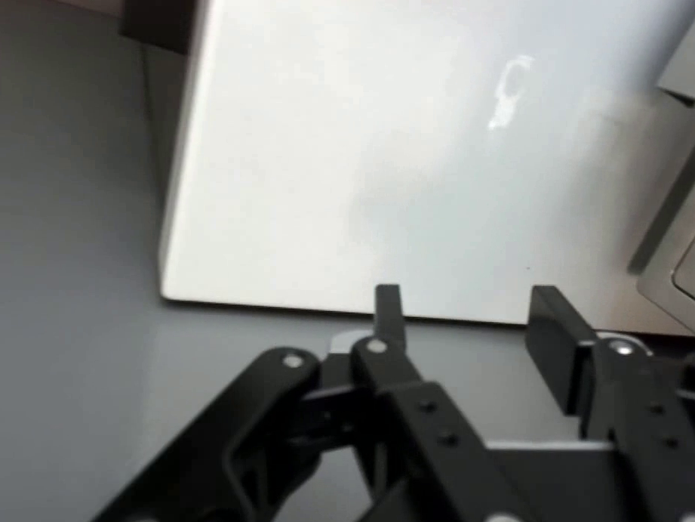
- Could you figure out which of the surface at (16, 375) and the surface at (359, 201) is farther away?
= surface at (359, 201)
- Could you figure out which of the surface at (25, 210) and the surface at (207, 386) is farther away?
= surface at (25, 210)
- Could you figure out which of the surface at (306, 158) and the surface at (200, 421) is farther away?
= surface at (306, 158)
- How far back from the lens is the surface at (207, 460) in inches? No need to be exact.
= 4
